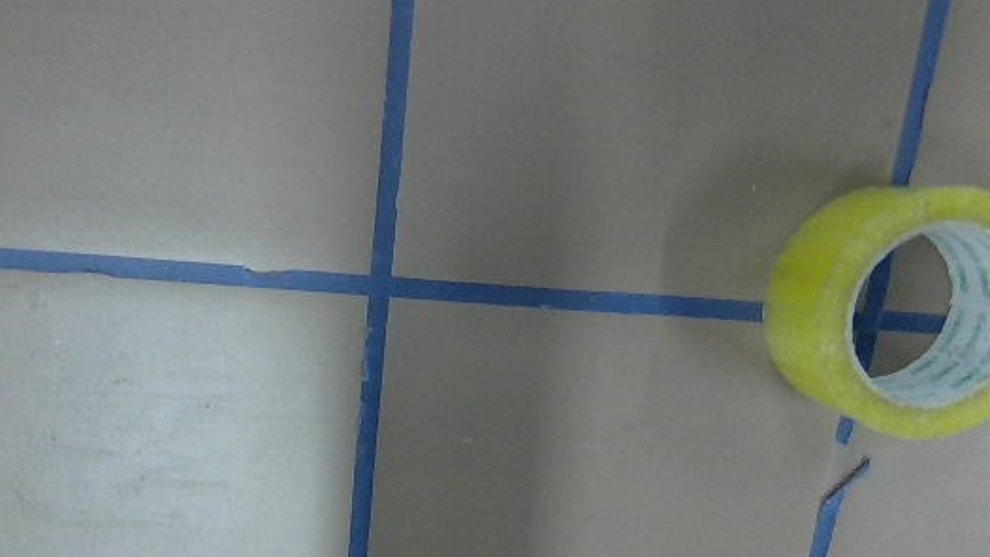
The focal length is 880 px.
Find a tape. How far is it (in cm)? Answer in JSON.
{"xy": [938, 397], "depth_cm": 39.5}
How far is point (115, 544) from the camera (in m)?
0.44
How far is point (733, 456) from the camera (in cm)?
44.2
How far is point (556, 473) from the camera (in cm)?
43.9
